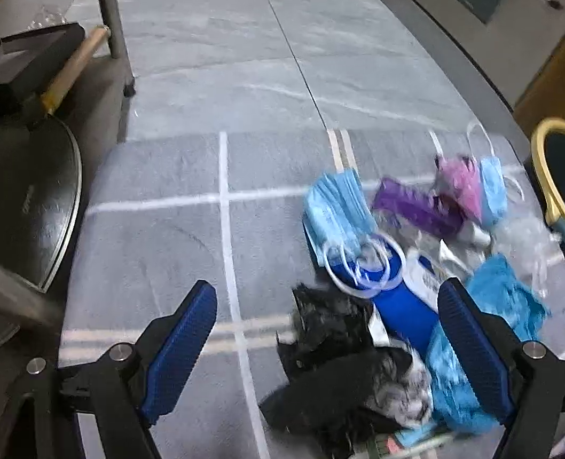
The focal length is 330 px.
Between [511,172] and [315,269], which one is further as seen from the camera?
[511,172]

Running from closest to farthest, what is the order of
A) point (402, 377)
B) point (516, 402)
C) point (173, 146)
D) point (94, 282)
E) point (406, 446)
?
point (516, 402) → point (402, 377) → point (406, 446) → point (94, 282) → point (173, 146)

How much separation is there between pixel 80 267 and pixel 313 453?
0.241 metres

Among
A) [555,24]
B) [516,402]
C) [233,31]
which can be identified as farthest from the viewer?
[233,31]

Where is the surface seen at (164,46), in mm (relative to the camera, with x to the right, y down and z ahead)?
(-336, -479, 746)

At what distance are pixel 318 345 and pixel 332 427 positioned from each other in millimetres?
55

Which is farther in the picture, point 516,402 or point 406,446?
point 406,446

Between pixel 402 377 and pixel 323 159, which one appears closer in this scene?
pixel 402 377

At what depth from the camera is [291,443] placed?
0.691ft

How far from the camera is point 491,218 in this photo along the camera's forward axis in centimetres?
27.1

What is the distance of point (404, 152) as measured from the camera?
34.2 cm

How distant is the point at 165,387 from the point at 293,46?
0.882 metres

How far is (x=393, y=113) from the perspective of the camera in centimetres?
69.6

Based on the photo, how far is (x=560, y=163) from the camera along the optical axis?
41.8cm

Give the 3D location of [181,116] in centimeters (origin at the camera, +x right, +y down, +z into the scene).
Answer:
(-21.8, -23.2, 63.9)

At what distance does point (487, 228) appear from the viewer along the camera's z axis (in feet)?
0.922

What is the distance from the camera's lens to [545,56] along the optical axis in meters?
0.451

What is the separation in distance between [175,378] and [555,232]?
417 millimetres

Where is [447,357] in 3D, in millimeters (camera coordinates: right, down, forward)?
(98, 81, 172)

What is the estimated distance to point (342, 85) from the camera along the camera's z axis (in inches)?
28.41

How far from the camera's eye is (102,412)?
0.056 meters

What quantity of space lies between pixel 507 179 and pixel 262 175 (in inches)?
11.84

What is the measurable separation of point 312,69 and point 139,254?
658 millimetres
